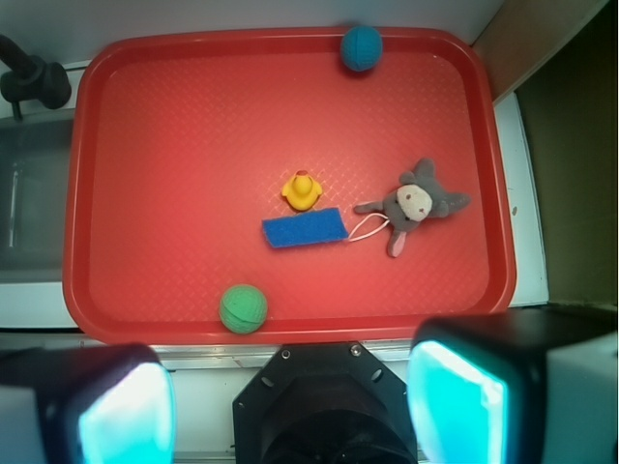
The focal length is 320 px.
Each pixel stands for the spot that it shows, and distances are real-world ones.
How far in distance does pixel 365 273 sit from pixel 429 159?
0.393ft

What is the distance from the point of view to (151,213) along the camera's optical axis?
302 millimetres

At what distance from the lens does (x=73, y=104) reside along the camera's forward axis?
1.042ft

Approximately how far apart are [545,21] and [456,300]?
0.251 m

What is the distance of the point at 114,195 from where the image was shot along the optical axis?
30.4cm

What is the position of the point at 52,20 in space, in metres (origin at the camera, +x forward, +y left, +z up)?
(0.276, 0.235, 0.210)

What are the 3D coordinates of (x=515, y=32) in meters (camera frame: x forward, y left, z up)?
(0.268, -0.205, 0.189)

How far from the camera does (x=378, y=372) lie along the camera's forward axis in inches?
10.51

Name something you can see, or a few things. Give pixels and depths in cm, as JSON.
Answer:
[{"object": "yellow duck", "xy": [301, 191], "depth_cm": 28.6}, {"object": "gray animal", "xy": [413, 205], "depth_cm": 26.7}]

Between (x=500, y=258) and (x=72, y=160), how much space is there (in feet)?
1.366

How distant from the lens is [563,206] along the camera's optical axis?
28.4 centimetres

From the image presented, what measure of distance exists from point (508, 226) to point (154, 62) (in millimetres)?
386

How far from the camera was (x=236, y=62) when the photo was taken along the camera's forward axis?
32.1 centimetres

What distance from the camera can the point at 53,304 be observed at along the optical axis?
0.970 ft

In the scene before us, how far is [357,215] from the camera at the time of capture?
30.4cm
